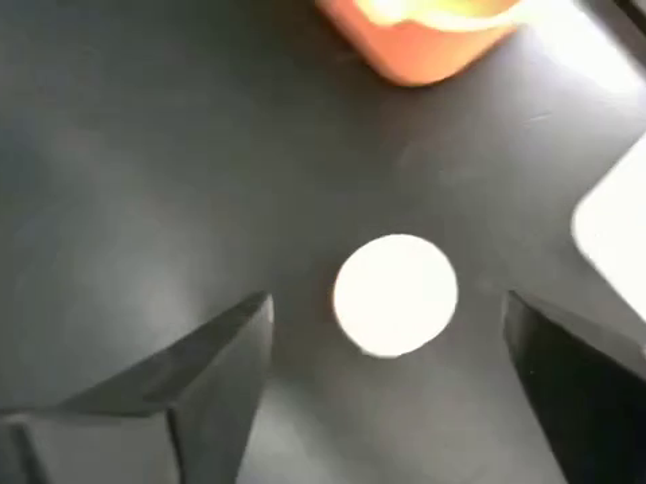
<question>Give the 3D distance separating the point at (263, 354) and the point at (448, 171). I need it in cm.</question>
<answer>Roughly 18.3 cm.</answer>
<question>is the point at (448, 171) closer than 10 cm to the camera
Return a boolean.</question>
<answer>False</answer>
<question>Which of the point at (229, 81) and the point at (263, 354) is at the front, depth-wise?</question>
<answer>The point at (263, 354).</answer>
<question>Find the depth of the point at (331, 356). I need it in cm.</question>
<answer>Roughly 22.7 cm.</answer>
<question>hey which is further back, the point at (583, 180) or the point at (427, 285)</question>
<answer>The point at (583, 180).</answer>
